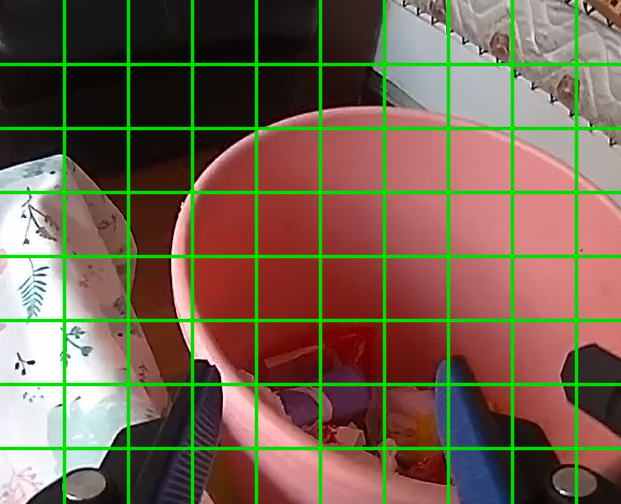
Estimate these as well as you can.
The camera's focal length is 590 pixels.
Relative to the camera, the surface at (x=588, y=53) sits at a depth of 78.4cm.
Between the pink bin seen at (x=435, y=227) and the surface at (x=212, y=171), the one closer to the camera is the surface at (x=212, y=171).
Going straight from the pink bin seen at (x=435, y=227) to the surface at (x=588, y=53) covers 61.8cm.
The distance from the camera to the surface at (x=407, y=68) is 114.5cm.
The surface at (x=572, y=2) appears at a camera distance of 77.0cm.
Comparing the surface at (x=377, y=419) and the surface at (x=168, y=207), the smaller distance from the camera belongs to the surface at (x=377, y=419).
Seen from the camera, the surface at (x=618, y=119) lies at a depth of 78.0cm.
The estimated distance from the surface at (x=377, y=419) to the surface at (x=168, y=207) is 69.3cm.
